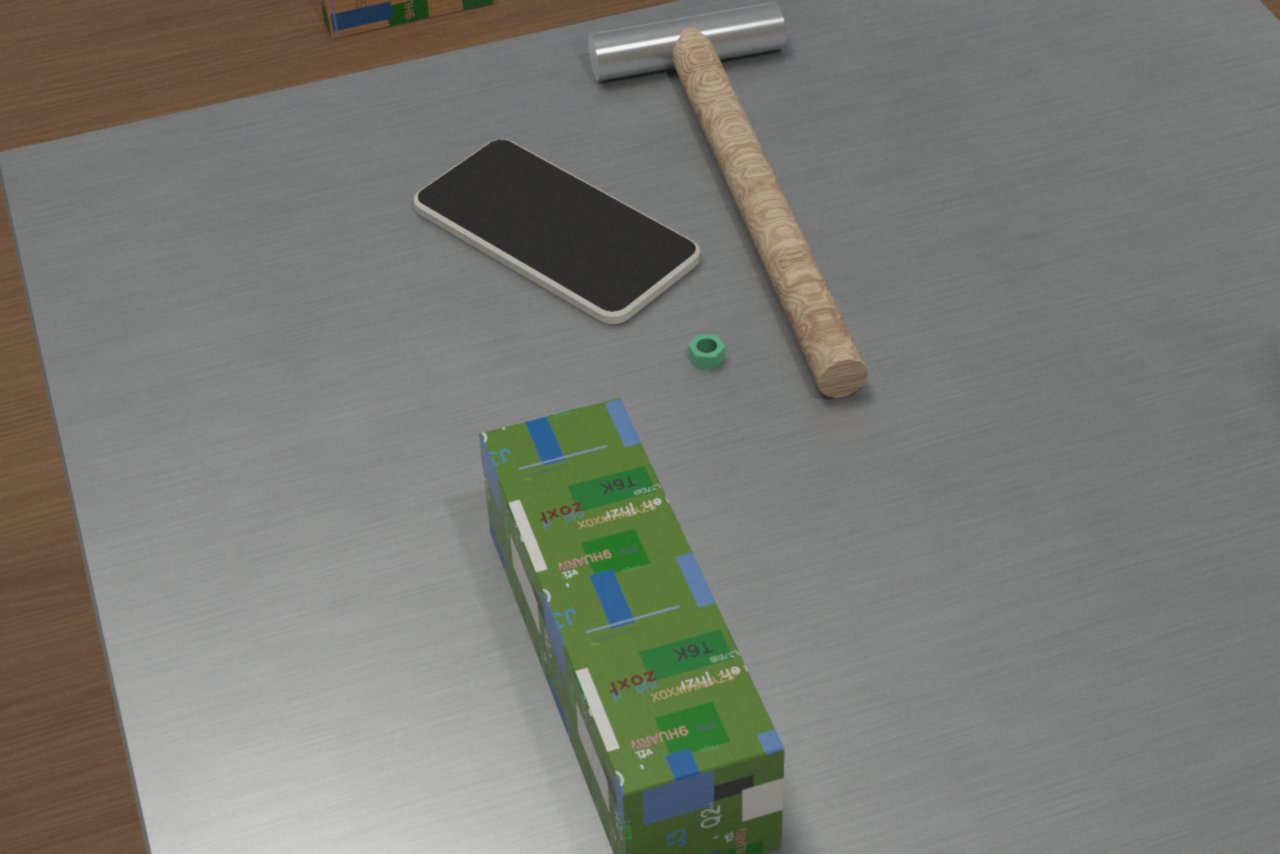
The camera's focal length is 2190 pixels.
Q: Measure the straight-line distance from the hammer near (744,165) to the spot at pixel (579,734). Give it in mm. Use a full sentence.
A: A string stretched from the hammer near (744,165) to the spot at pixel (579,734) would measure 380 mm.
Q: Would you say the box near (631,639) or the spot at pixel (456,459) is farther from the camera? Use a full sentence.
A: From the camera's viewpoint, the farther of the box near (631,639) and the spot at pixel (456,459) is the spot at pixel (456,459).
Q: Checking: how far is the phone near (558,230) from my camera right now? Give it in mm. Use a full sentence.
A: From the viewpoint of this photo, the phone near (558,230) is 1149 mm away.
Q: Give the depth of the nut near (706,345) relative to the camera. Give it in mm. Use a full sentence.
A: Relative to the camera, the nut near (706,345) sits at a depth of 1091 mm.
